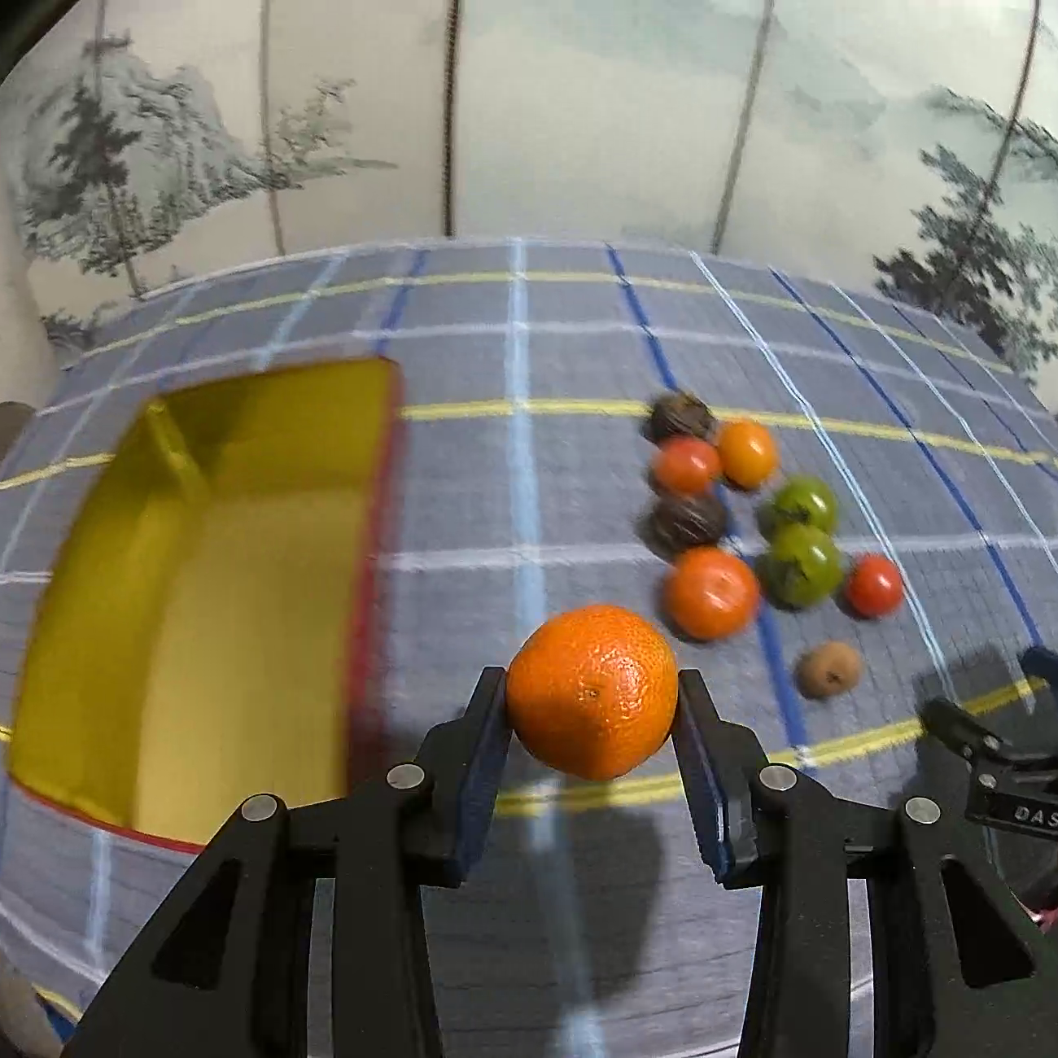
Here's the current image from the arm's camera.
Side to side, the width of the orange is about 0.039 m.
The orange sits 0.099 m from the camera.
